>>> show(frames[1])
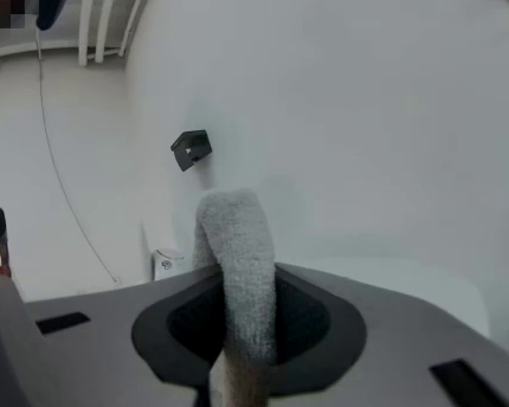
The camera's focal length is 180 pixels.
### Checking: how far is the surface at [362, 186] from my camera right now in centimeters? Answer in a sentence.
The depth at the surface at [362, 186] is 42.8cm.

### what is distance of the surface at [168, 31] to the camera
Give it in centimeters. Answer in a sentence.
The range from the camera to the surface at [168, 31] is 76.7cm.

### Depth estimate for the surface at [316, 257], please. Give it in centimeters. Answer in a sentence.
The surface at [316, 257] appears at a camera distance of 61.0cm.

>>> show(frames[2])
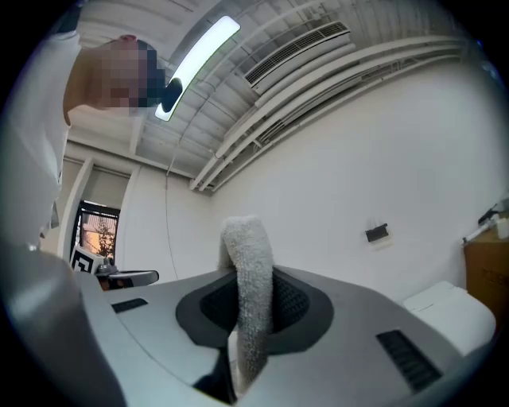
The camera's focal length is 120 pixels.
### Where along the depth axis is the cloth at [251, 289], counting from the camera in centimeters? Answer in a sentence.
The range from the camera to the cloth at [251, 289] is 7.4cm.

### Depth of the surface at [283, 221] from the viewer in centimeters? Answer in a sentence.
The distance between the lens and the surface at [283, 221] is 149.0cm.

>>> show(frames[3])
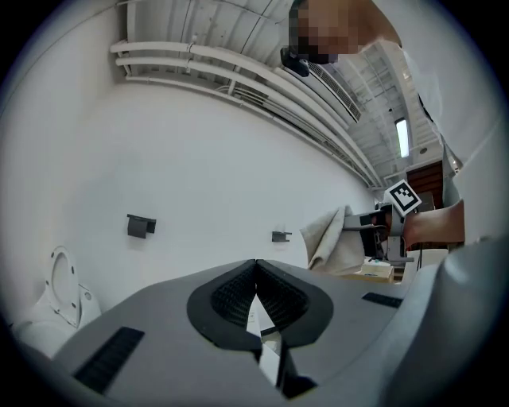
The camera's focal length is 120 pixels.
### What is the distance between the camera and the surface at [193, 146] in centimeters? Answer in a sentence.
Looking through the camera, the surface at [193, 146] is about 105.1cm away.

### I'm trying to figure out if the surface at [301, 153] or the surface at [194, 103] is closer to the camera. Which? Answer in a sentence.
From the camera's viewpoint, the closer of the surface at [301, 153] and the surface at [194, 103] is the surface at [194, 103].

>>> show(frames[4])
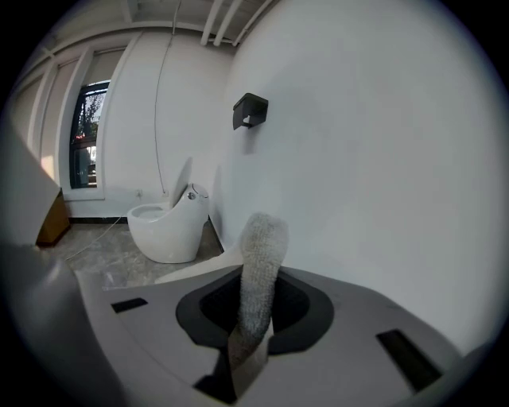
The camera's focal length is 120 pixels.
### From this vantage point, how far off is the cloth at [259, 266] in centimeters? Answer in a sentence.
The picture puts the cloth at [259, 266] at a depth of 7.7cm.

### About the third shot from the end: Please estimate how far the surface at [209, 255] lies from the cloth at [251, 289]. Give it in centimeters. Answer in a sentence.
The distance of the surface at [209, 255] from the cloth at [251, 289] is about 254.1cm.

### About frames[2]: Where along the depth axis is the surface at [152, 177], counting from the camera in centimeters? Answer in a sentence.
The estimated depth of the surface at [152, 177] from the camera is 201.2cm.

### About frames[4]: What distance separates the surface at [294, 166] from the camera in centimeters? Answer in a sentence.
From where the picture was taken, the surface at [294, 166] is about 39.9cm away.

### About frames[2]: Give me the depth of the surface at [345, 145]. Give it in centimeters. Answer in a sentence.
The distance between the lens and the surface at [345, 145] is 112.7cm.

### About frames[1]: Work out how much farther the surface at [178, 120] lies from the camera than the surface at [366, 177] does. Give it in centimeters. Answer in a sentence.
The surface at [178, 120] sits deeper in the scene than the surface at [366, 177], by 53.1cm.

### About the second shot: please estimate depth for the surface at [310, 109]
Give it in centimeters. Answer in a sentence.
Looking through the camera, the surface at [310, 109] is about 144.3cm away.

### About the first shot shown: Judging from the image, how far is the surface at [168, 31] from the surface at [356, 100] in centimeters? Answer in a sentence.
The segment joining the surface at [168, 31] and the surface at [356, 100] has a length of 125.7cm.

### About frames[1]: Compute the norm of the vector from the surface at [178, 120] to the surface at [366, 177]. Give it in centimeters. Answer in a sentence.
In the real scene, the surface at [178, 120] and the surface at [366, 177] are separated by 101.8cm, point to point.

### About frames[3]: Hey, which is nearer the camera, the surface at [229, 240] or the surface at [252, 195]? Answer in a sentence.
Of the surface at [229, 240] and the surface at [252, 195], the shallower in depth is the surface at [229, 240].

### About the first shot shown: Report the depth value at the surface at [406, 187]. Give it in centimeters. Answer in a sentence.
The z-distance from the camera to the surface at [406, 187] is 35.5cm.

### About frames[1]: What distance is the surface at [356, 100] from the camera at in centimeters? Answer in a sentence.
The distance from the camera to the surface at [356, 100] is 35.9cm.

